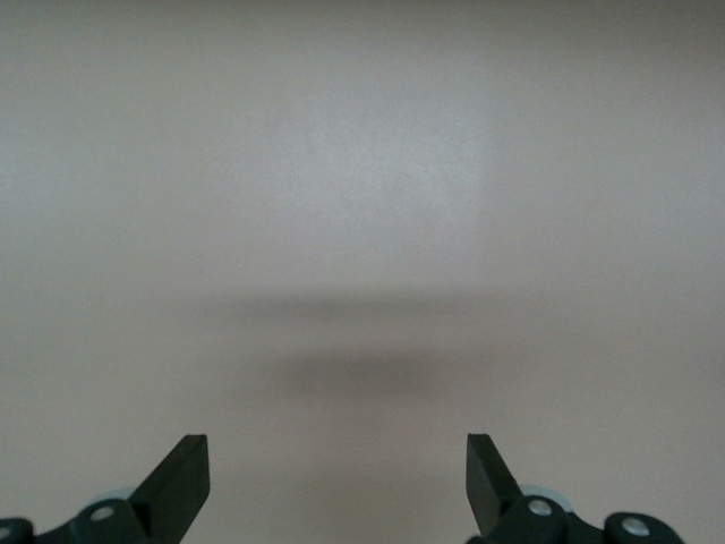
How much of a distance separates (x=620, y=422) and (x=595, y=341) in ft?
0.342

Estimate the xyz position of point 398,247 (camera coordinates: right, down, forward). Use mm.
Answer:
(36, -33, 499)

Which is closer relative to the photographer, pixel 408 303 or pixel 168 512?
pixel 168 512

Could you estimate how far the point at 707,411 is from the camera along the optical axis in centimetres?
51.6

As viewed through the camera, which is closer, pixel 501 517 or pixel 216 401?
pixel 501 517

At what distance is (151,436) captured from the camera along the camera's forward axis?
0.528 meters

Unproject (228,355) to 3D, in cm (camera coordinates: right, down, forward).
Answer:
(-16.2, 9.2, 51.5)

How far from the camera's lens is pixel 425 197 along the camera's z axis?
1.616 ft

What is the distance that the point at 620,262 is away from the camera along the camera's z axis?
0.498 metres

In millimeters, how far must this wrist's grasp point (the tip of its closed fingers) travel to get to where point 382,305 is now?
345

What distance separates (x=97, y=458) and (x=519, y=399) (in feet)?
1.689

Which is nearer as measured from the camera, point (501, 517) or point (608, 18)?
point (501, 517)

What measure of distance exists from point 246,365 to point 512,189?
0.367 meters

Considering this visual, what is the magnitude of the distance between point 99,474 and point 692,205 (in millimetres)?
768

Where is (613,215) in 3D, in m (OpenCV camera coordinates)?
(0.279, -0.069, 0.492)

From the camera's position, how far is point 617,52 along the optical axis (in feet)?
1.551

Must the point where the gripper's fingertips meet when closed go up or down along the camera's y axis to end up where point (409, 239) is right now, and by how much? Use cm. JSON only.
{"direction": "up", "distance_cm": 10.4}

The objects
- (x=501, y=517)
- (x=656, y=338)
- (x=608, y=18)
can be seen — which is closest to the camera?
(x=501, y=517)

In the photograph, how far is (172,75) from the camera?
481 mm

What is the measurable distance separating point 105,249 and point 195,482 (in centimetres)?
44.9

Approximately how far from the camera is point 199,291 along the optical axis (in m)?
0.508

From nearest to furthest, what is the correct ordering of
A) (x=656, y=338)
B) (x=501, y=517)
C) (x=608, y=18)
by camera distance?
(x=501, y=517)
(x=608, y=18)
(x=656, y=338)

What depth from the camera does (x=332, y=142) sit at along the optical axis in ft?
1.598

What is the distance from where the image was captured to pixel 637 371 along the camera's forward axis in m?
0.512

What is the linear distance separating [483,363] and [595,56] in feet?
1.186

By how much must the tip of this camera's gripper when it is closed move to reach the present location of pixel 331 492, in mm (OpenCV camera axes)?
(-32, 200, 368)

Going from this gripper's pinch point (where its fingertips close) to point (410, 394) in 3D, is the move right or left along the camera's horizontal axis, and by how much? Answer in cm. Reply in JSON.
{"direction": "right", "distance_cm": 6.3}
